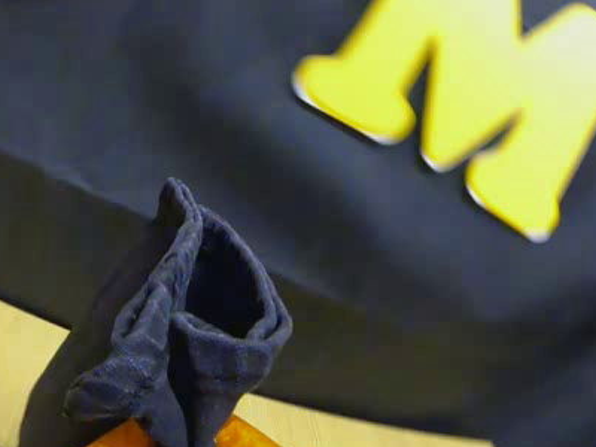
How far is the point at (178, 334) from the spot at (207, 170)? 34.6 cm
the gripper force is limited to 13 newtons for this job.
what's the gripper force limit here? the gripper force limit is 13 newtons.
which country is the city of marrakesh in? marrakesh is in morocco.
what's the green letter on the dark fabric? it's yellow, not green, and it's an m
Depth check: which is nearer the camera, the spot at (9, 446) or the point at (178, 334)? the point at (178, 334)
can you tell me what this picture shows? a folded bit of dark cloth stands up near some orange pieces at the bottom edge, with a big yellow m on dark fabric behind it.
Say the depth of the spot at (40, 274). 44.7 cm
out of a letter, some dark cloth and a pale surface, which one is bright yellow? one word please letter
